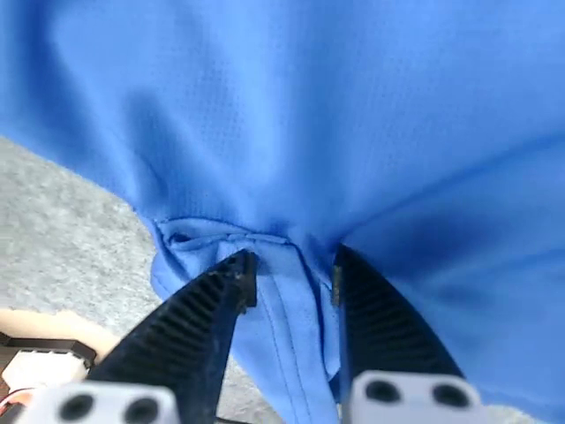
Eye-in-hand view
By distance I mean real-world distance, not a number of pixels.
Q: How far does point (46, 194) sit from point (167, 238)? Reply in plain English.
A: The direct distance between point (167, 238) and point (46, 194) works out to 1.7 inches.
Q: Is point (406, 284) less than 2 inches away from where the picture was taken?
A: no
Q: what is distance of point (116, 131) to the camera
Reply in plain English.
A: Along the camera's viewing axis, point (116, 131) is 4.7 inches out.
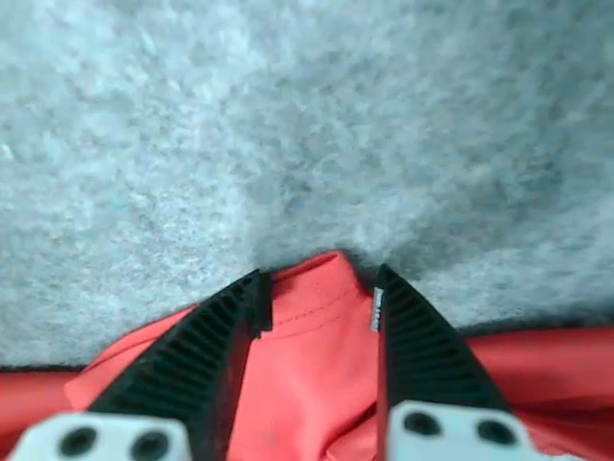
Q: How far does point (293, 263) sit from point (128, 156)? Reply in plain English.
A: The direct distance between point (128, 156) and point (293, 263) works out to 2.3 inches.
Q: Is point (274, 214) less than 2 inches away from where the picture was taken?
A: no
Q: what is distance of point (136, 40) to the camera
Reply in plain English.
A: Along the camera's viewing axis, point (136, 40) is 3.5 inches out.
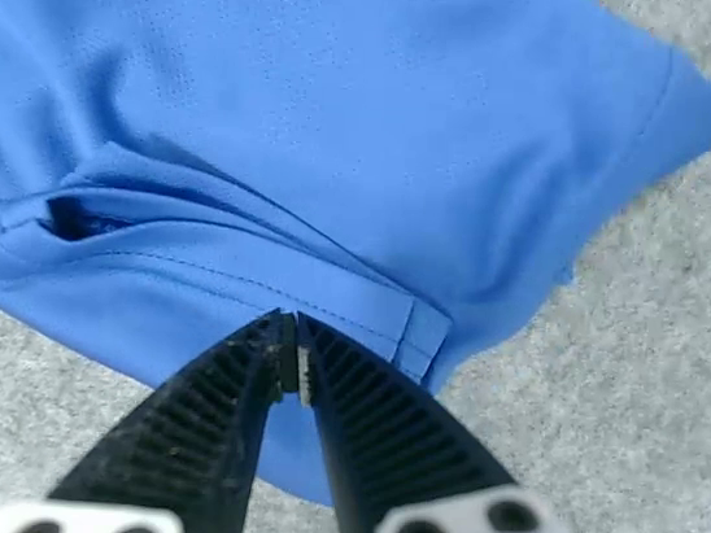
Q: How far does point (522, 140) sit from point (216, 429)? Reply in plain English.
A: The direct distance between point (216, 429) and point (522, 140) works out to 4.4 inches.
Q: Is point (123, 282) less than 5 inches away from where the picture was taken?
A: no
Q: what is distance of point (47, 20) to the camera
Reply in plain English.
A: Along the camera's viewing axis, point (47, 20) is 5.6 inches out.
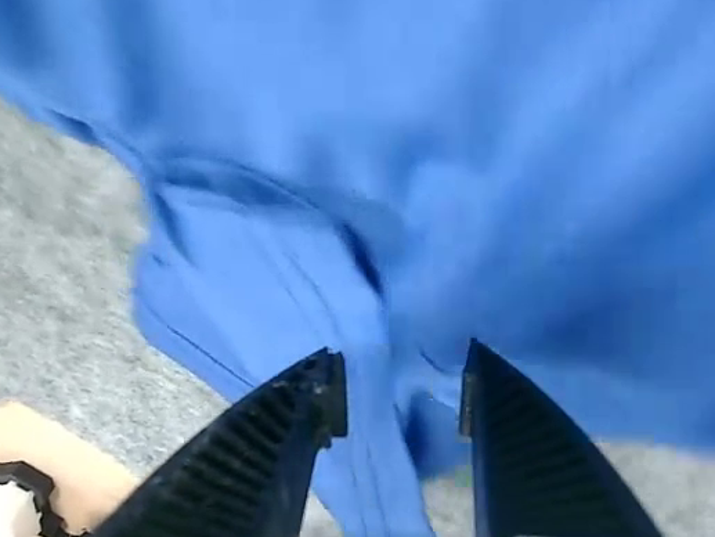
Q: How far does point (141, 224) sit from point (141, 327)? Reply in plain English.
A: The direct distance between point (141, 327) and point (141, 224) works out to 1.3 inches.
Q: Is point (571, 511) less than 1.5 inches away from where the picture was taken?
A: no
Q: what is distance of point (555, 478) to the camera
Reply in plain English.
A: Along the camera's viewing axis, point (555, 478) is 3.6 inches out.
